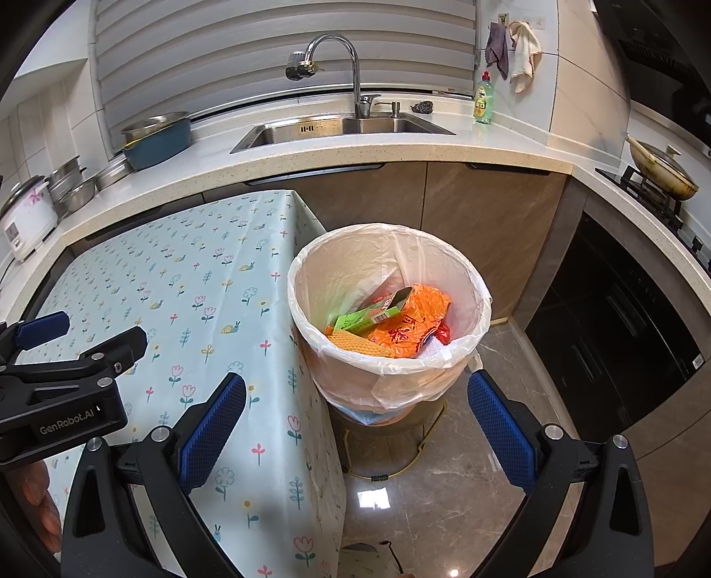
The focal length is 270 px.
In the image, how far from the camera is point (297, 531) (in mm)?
136

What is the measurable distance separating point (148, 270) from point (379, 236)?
14.95 inches

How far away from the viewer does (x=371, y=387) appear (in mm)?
277

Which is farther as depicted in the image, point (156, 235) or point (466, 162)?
point (466, 162)

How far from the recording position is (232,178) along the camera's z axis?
0.491 meters

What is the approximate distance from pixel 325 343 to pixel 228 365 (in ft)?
0.313

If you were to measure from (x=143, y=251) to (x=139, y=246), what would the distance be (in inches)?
1.59

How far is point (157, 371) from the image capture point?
22.3cm

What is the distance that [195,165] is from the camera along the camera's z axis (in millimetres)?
529

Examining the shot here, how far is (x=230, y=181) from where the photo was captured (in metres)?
0.493

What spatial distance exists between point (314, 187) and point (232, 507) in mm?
570

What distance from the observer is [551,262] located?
802 mm

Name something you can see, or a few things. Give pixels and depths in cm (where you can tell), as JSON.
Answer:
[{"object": "round bin", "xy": [391, 369], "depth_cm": 24.2}, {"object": "wok", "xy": [662, 171]}, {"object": "orange wrapper", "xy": [409, 329], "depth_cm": 38.6}, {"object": "counter", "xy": [356, 151], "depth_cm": 50.6}, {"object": "green soap bottle", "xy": [483, 100], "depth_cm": 75.8}, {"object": "steel sink", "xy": [338, 127], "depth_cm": 87.2}]

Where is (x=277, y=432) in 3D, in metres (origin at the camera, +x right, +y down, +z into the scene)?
(-0.061, 0.103, 0.188)

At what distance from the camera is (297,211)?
19.46 inches

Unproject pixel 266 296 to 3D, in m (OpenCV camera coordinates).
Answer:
(-0.099, -0.003, 0.290)

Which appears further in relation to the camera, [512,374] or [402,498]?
[512,374]

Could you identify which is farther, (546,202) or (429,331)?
(546,202)
